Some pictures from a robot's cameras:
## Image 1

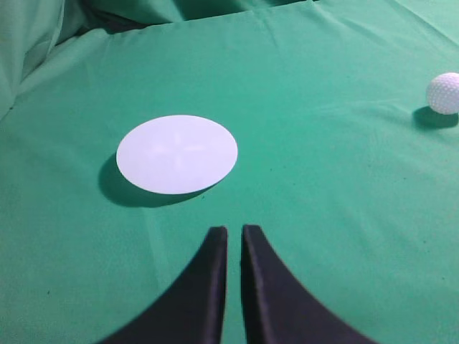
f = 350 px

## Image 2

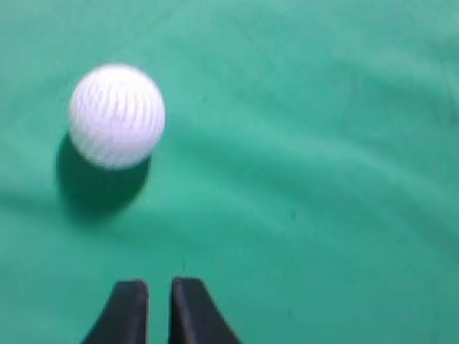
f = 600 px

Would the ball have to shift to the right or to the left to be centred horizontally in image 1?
Left.
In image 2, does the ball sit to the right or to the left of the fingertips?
Left.
